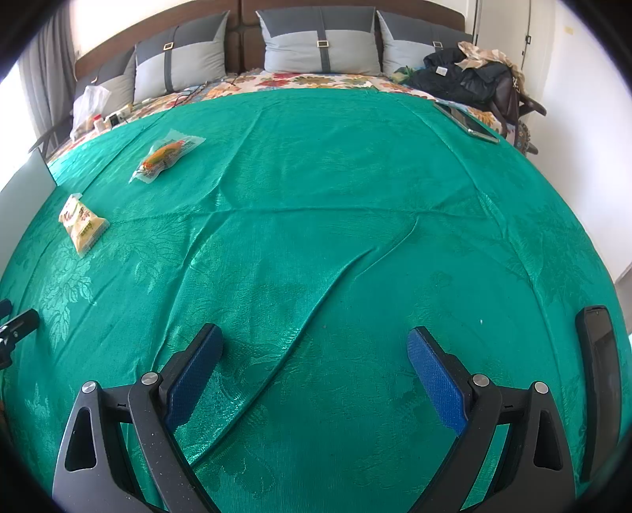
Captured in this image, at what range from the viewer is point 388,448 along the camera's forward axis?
81mm

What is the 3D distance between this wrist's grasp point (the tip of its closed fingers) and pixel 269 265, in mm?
45

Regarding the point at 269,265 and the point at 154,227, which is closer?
the point at 269,265

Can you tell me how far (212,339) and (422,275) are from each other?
12.1cm

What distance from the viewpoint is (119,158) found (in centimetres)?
26.5

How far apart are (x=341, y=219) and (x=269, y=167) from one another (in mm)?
92

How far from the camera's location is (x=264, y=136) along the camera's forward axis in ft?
0.832

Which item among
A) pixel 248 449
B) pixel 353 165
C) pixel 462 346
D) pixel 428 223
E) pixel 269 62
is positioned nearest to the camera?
pixel 248 449

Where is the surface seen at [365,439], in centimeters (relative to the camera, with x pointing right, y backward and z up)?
(2.4, -8.5, -7.9)

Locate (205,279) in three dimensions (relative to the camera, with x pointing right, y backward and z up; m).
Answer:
(-0.064, -0.136, -0.011)

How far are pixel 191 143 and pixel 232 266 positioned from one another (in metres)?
0.192

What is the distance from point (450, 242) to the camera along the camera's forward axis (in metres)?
0.153

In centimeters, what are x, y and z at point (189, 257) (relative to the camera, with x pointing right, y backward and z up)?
(-8.1, -14.7, 0.3)

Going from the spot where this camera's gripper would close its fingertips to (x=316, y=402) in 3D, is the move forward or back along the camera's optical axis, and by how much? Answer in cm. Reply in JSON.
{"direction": "back", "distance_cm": 3.2}

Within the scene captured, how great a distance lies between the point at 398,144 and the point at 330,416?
0.884 ft

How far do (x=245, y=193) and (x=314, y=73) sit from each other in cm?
106.6

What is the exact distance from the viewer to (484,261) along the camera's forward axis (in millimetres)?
143

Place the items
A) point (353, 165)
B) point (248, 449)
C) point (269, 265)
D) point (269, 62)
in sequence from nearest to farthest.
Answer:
1. point (248, 449)
2. point (269, 265)
3. point (353, 165)
4. point (269, 62)

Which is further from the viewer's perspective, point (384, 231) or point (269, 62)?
point (269, 62)

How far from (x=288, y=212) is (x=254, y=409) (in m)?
0.128

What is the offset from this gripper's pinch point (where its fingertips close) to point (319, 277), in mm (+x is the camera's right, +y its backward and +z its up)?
(3, -8, 28)

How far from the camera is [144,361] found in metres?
0.103

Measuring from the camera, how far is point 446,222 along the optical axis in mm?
165

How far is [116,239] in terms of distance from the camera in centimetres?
16.0

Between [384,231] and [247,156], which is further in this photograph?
[247,156]

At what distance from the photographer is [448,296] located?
128mm

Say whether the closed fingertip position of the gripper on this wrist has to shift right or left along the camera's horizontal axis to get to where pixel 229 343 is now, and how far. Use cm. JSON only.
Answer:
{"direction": "left", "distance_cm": 4.3}
